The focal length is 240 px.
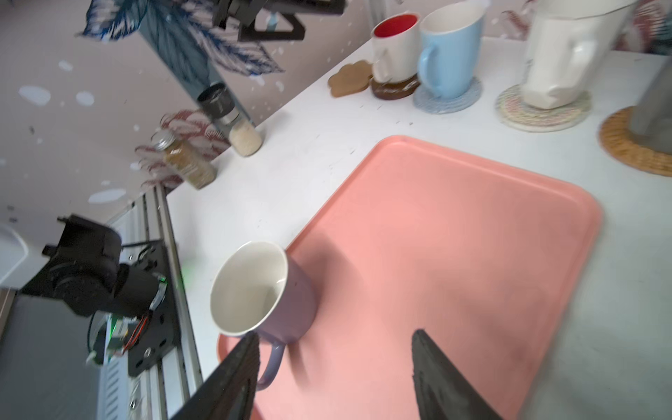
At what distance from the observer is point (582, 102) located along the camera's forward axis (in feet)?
1.02

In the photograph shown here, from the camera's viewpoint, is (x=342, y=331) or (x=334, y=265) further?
(x=334, y=265)

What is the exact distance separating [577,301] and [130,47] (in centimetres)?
74.4

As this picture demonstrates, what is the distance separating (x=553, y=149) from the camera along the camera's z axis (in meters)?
0.29

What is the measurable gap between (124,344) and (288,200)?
0.30 meters

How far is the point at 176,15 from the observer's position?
0.46 meters

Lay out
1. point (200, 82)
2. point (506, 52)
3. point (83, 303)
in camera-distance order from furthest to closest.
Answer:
point (200, 82) > point (506, 52) > point (83, 303)

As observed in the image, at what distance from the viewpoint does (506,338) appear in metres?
0.21

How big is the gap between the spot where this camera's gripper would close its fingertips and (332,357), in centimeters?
18.0

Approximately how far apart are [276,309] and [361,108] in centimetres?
39.6

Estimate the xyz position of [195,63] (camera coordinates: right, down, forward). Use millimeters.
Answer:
(-305, -291, 513)

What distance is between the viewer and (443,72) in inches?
14.06

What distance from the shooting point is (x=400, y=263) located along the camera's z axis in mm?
275

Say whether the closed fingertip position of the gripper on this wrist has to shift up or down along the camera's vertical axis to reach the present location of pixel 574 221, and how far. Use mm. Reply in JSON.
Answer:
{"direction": "up", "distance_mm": 36}

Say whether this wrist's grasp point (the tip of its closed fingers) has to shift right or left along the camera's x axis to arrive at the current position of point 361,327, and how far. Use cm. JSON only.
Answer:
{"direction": "right", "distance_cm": 2.9}

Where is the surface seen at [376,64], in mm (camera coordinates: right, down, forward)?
(73, -235, 416)

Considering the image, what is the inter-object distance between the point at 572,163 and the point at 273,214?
1.325 feet

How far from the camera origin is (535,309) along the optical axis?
21.2 cm

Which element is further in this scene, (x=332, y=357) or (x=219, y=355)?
(x=219, y=355)

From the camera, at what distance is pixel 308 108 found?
54.6 centimetres

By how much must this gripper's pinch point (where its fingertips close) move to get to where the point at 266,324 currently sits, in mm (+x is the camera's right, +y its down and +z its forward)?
(-59, 46, 112)

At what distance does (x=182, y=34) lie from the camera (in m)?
0.48

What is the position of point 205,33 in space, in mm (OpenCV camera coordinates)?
(-274, -344, 498)

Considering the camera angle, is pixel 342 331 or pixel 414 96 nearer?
pixel 342 331

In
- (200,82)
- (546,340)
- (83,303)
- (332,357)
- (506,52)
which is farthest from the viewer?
(200,82)

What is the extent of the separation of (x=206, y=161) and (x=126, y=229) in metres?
0.23

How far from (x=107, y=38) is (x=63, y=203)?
33.3cm
